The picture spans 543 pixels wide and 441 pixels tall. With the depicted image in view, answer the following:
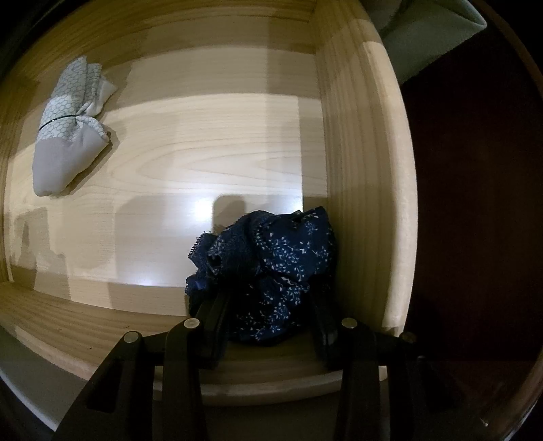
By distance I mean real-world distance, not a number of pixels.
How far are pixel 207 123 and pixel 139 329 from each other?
140 millimetres

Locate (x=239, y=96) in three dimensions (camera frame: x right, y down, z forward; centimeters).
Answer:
(-2.1, -8.9, 11.7)

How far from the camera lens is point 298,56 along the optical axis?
4.72 inches

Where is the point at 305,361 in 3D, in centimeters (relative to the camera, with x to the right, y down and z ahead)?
(1.8, 6.6, 8.9)

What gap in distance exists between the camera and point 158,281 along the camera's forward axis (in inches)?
4.70

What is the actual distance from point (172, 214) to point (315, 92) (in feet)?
0.419

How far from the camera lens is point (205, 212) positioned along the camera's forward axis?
121 mm

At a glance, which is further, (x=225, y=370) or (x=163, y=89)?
(x=163, y=89)

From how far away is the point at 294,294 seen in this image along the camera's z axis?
0.097 m

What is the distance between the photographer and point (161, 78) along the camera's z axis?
0.108m

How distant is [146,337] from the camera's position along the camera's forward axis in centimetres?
6.7

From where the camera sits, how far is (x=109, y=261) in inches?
4.45

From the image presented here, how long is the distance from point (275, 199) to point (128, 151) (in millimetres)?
106

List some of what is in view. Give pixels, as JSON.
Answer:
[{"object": "green cloth", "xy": [425, 34]}]

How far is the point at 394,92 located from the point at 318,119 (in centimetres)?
6.6

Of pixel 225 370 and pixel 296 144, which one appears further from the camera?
pixel 296 144

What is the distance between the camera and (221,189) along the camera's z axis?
0.121 m
